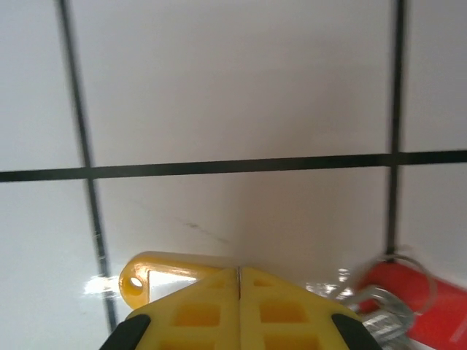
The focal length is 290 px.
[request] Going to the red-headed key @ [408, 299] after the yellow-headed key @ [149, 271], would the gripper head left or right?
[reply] right
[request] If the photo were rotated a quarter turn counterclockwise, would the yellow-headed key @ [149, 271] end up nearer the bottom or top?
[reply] bottom
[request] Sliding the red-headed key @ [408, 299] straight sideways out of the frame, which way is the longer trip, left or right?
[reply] left
